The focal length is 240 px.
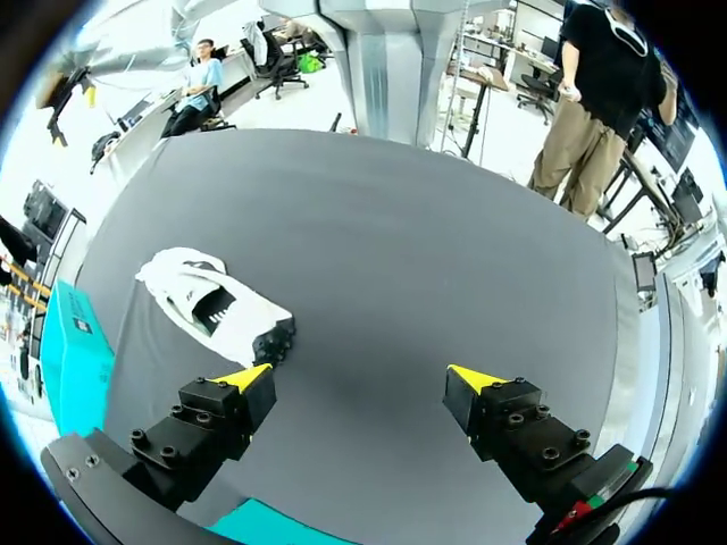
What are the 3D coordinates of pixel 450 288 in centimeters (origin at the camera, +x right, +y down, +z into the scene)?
(11.6, 1.3, 30.0)

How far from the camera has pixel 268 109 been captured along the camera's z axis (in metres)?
2.004

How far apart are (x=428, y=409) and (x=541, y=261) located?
0.931 feet

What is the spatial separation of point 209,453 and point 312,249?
306mm

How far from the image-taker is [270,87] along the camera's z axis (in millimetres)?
2325

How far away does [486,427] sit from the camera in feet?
0.204

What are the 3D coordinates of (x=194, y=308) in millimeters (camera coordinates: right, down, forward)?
(-197, 35, 232)

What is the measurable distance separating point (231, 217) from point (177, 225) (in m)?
0.152

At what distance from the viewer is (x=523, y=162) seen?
1.454m

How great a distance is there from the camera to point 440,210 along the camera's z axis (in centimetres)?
35.2

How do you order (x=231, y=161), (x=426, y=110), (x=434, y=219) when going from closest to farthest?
1. (x=434, y=219)
2. (x=231, y=161)
3. (x=426, y=110)

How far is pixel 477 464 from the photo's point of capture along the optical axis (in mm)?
204

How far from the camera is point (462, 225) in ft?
1.111

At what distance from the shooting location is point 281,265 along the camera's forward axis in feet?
1.075

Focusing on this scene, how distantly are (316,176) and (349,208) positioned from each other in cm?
10.3

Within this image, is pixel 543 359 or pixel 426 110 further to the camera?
pixel 426 110

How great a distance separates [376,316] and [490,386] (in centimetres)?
22.0

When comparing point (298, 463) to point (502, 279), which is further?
point (502, 279)

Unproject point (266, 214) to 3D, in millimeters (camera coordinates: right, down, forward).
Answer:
(-159, -108, 369)

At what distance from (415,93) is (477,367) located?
0.739m

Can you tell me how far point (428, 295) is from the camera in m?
0.298

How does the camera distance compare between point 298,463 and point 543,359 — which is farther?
point 543,359

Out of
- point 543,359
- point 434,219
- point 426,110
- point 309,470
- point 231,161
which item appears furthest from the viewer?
point 426,110
